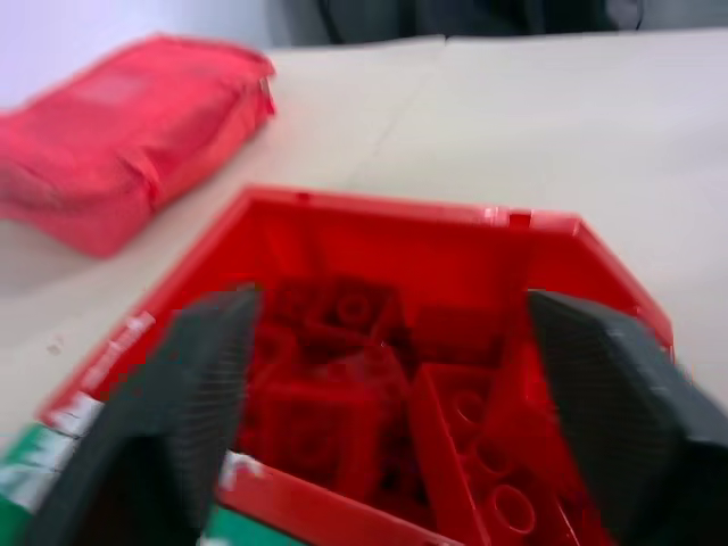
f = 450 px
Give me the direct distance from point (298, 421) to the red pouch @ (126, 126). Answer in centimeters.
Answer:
32 centimetres
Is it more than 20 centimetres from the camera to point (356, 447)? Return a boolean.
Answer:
false
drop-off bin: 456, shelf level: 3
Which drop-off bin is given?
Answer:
456
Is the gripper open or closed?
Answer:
open
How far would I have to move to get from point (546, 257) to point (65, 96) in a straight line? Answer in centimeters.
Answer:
48 centimetres
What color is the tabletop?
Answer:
off-white
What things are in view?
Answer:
a box of toy bricks, a zippered pouch, a table, gripper fingers
